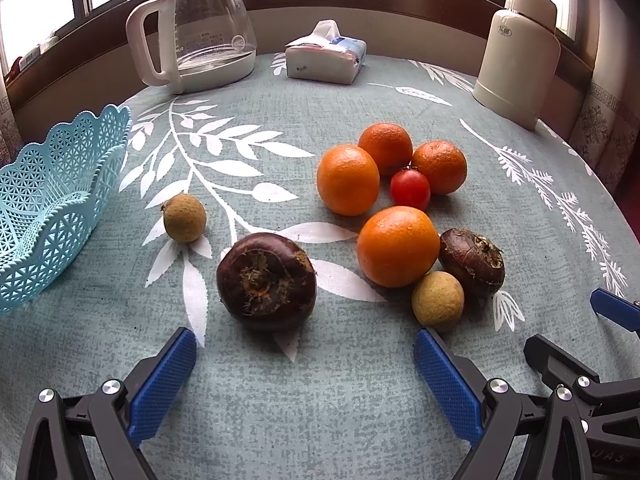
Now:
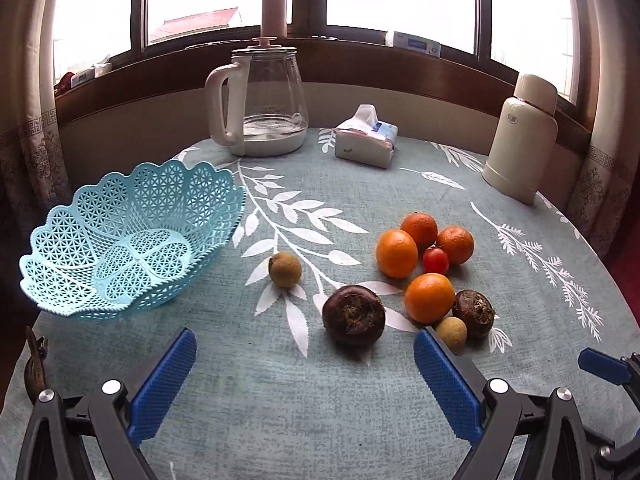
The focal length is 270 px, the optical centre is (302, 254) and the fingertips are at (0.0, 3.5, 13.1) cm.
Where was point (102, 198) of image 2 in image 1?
[20, 174]
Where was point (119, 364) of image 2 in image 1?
[24, 361]
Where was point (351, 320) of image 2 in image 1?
[253, 292]
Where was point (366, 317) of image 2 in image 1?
[277, 286]
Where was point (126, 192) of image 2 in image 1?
[42, 161]
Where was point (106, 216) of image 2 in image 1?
[26, 192]
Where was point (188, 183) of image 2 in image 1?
[97, 134]
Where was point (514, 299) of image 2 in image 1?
[526, 246]
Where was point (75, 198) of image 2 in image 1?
out of view
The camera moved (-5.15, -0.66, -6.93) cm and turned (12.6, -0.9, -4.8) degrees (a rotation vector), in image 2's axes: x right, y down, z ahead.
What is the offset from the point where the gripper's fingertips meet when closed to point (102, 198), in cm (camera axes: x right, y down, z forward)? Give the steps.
Same point in image 1: (20, 174)
Lens distortion: too large to triangulate
Depth: about 23.0 cm
Right of the camera: about -21.9 cm
Down from the camera: about -6.2 cm
Offset = (right, down, depth) - fingertips = (-21.9, -6.2, 23.0) - (0.0, 3.5, 13.1) = (-21.9, -9.7, 9.9) cm
Between the fingers? no
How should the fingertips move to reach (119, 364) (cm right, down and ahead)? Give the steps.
Same point in image 1: (24, 361)
Lens distortion: too large to triangulate
Depth: about 14.5 cm
Right of the camera: about -12.8 cm
Down from the camera: about 7.7 cm
Offset = (right, down, depth) - fingertips = (-12.8, 7.7, 14.5) - (0.0, 3.5, 13.1) = (-12.8, 4.2, 1.4) cm
Between the fingers? no
